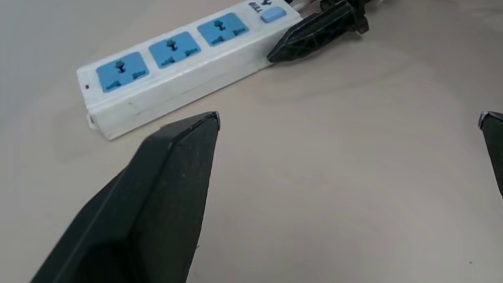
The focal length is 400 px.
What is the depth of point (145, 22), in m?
0.382
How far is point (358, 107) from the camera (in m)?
0.292
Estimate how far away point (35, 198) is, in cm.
25.5
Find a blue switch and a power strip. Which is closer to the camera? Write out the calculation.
Blue switch: pixel (272, 14), depth: about 32.6 cm
Power strip: pixel (147, 80), depth: about 28.4 cm
Comparison: 28.4 < 32.6
Closer: power strip
